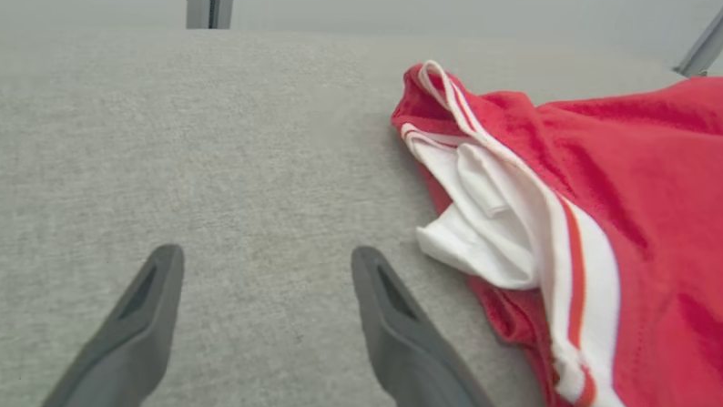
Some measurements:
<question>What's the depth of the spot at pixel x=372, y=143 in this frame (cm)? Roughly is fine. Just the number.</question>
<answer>22</answer>
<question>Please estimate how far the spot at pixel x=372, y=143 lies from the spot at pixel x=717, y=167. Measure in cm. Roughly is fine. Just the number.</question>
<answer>13</answer>
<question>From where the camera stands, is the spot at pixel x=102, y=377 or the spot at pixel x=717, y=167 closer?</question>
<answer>spot at pixel x=102, y=377</answer>
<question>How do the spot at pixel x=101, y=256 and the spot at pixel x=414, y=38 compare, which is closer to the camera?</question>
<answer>spot at pixel x=101, y=256</answer>
